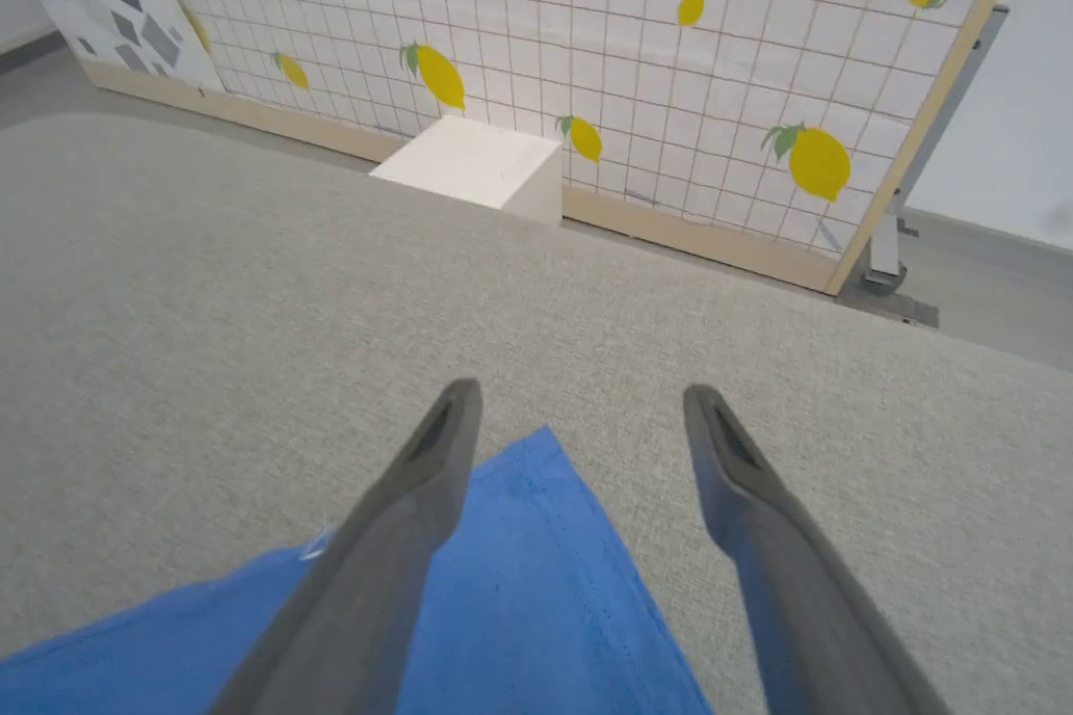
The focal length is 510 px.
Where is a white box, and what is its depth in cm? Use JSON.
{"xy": [475, 164], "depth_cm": 77.7}
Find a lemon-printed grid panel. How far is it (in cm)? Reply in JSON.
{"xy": [624, 101], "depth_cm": 72.9}
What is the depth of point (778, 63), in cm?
61.5
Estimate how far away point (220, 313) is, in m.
0.259
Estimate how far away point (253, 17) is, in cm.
89.2
